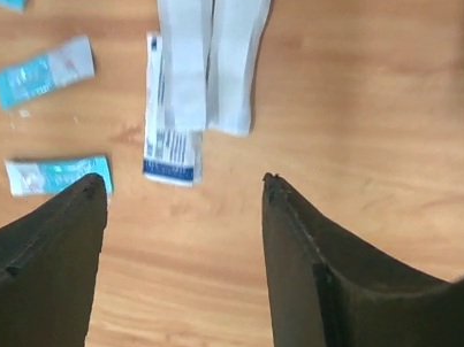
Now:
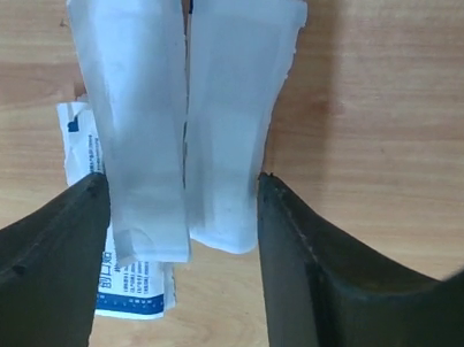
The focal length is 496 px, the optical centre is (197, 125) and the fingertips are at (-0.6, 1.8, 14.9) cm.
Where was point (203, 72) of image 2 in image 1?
[219, 20]
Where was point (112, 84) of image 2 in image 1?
[172, 25]
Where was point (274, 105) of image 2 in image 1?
[259, 40]
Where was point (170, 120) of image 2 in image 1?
[201, 43]
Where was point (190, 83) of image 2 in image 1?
[213, 25]
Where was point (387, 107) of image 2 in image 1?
[327, 44]
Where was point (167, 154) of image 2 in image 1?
[198, 60]
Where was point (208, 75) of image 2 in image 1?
[222, 21]
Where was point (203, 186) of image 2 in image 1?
[217, 90]
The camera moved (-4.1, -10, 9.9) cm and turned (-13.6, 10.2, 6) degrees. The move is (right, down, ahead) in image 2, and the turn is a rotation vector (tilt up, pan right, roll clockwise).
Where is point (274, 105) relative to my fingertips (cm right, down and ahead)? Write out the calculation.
Same point in image 1: (259, 40)
Lens distortion: small
Corrected for the turn = (259, 40) rotated by (13.6, -10.2, -6) degrees = (155, -90)
Shift in y = -90 - 105 = -195 px
Pixels from centre = -90 - 125 = -215 px
Depth = (focal length × move down - pixels from centre × move ahead) / shift = (496 × (-10) - (-215) × 9.9) / (-195) = (-4960 - (-2128.5)) / (-195) = -2831.5 / (-195) = 14.5 cm
Right of the camera = (x - centre x) × depth / focal length = (274 - 197) × 14.5 / 496 = 2.3 cm
Down from the camera = (y - centre y) × depth / focal length = (105 - 125) × 14.5 / 496 = -0.6 cm
From the fingertips = (right, down, depth) - fingertips = (2.3, -0.6, 14.5) - (-0.6, 1.8, 14.9) = (2.9, -2.4, -0.4) cm
Between the fingers? no
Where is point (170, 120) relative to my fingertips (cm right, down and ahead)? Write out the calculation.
Same point in image 1: (201, 43)
Lens distortion: small
Corrected for the turn = (201, 43) rotated by (13.6, -10.2, -6) degrees = (93, -83)
Shift in y = -83 - 120 = -203 px
Pixels from centre = -83 - 125 = -208 px
Depth = (focal length × move down - pixels from centre × move ahead) / shift = (496 × (-10) - (-208) × 9.9) / (-203) = (-4960 - (-2059.2)) / (-203) = -2900.8 / (-203) = 14.3 cm
Right of the camera = (x - centre x) × depth / focal length = (170 - 197) × 14.3 / 496 = -0.8 cm
Down from the camera = (y - centre y) × depth / focal length = (120 - 125) × 14.3 / 496 = -0.1 cm
From the fingertips = (right, down, depth) - fingertips = (-0.8, -0.1, 14.3) - (-0.6, 1.8, 14.9) = (-0.2, -1.9, -0.6) cm
Between the fingers? maybe
